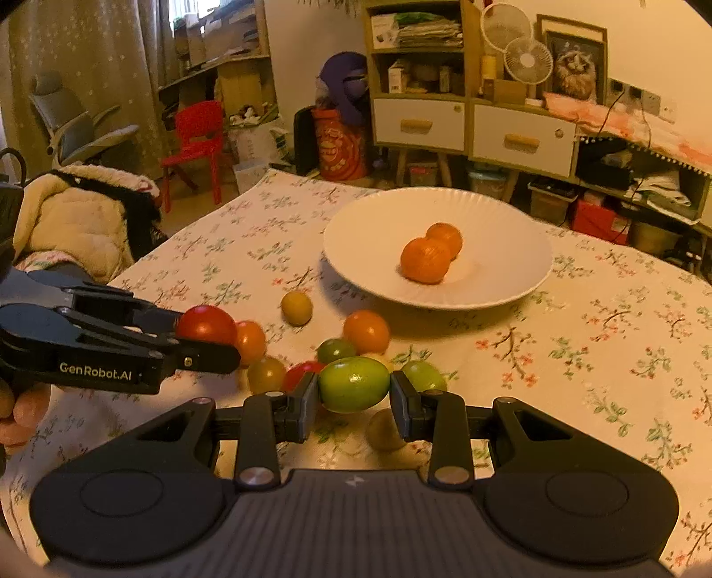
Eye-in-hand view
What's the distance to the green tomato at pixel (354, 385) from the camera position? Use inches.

Its depth is about 5.5 inches.

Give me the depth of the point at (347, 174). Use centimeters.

Close to 144.5 centimeters.

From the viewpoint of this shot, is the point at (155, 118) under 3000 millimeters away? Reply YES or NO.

YES.

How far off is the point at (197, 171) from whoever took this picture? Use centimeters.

About 175.1 centimeters.

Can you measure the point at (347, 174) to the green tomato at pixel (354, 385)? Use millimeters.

Best guess: 1448 millimeters.

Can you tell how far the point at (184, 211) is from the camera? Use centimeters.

The depth is 143.5 centimeters.

